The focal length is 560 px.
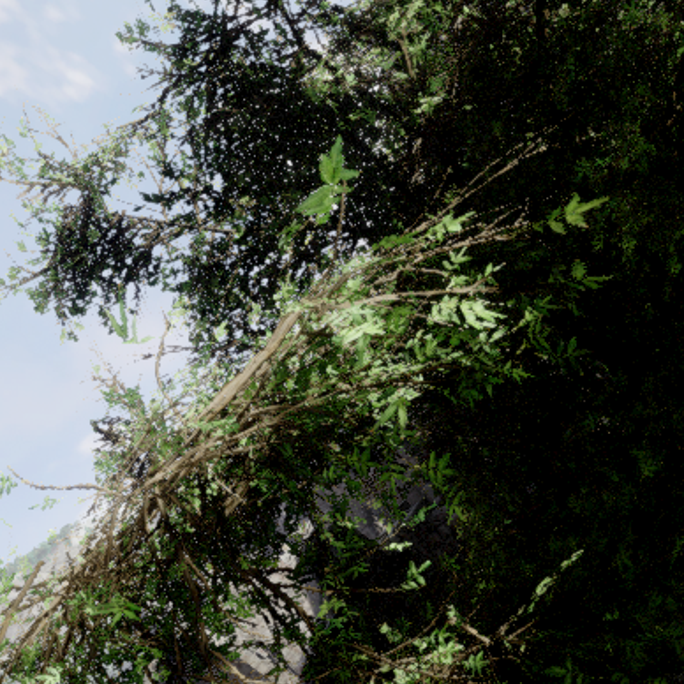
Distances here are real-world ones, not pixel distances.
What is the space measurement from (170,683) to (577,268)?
2.38 m

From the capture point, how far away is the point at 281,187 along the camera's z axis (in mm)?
4928

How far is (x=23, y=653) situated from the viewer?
2.14 meters

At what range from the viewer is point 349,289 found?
1.74 m

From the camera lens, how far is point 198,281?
18.2ft

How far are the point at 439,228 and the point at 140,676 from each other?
1453 mm

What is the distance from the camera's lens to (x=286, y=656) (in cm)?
2786

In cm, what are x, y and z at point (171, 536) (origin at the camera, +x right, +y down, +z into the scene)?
(-50, 58, 175)

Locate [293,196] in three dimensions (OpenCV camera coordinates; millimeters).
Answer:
(-353, -1130, 4505)

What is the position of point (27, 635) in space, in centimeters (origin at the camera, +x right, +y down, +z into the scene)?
(-113, 106, 217)

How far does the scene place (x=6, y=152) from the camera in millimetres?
3981

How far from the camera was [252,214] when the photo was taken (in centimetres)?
567

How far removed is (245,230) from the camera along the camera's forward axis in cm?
521

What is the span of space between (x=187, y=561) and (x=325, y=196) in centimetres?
111

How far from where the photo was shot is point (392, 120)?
5.01 metres
